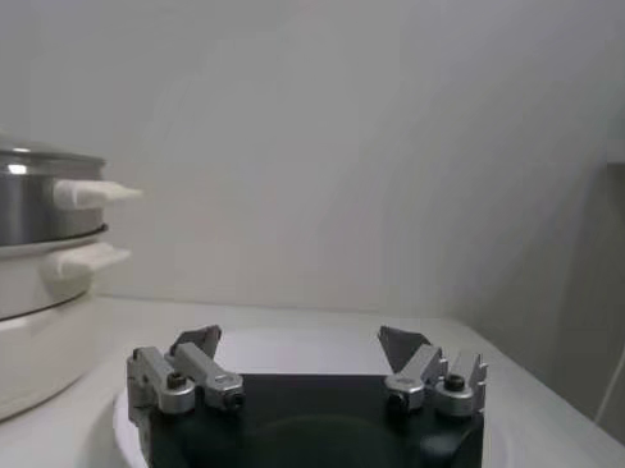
* **distance from camera to the spot at (555, 156):** 707 mm
* **camera-to-spot at (173, 177) distance:** 661 mm
* **farther from viewpoint the spot at (550, 429) vs the spot at (511, 109):** The spot at (511, 109)
* **depth of the spot at (529, 267):** 732 mm
* **more remote of the spot at (94, 166) and the spot at (378, 228):** The spot at (378, 228)
